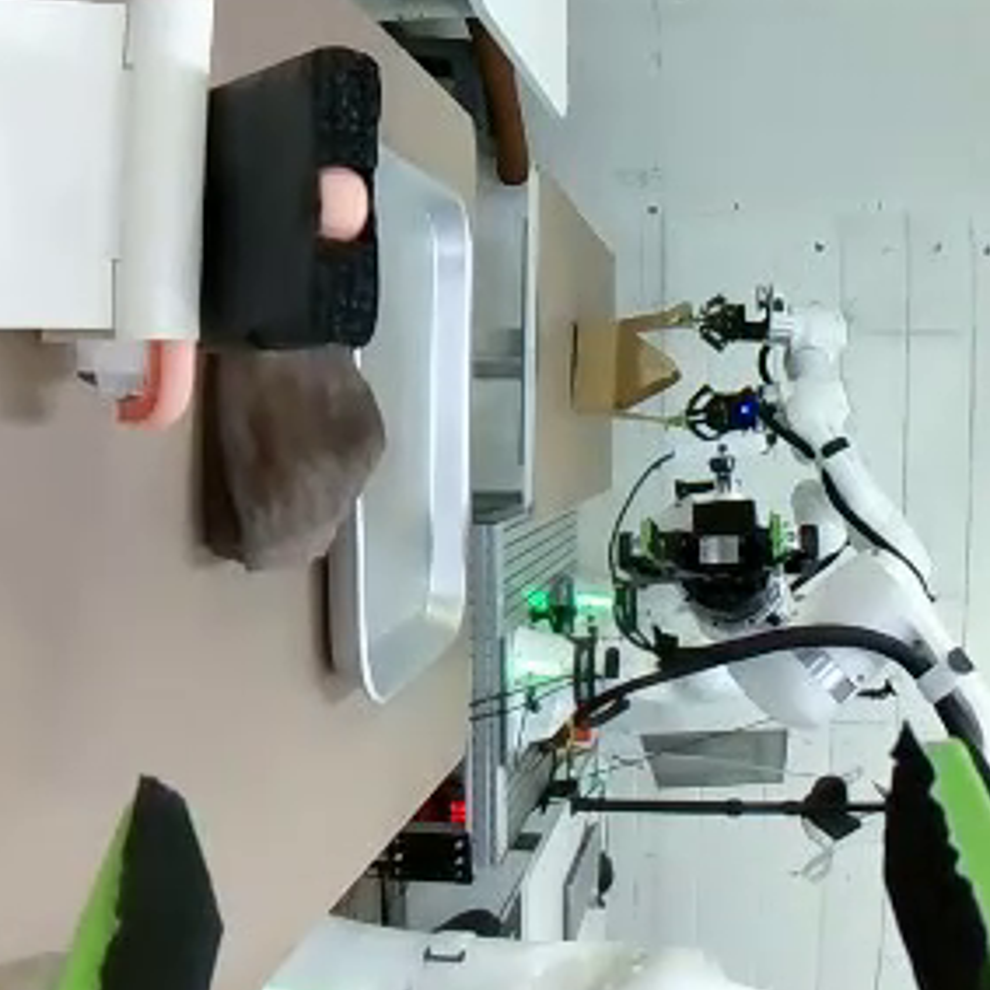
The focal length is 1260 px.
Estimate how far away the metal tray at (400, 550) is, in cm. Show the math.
Physical span ≈ 39.1 cm
Opposite edges: (388, 699), (426, 175)
Apparent span = √((426 − 388)² + (699 − 175)²) = 525 px
Distance from the camera = focal length × physical span / apparent span = 1260 × 39.1 / 525 = 93.8 cm
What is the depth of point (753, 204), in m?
3.991
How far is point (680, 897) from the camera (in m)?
3.963
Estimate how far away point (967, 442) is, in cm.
387.0
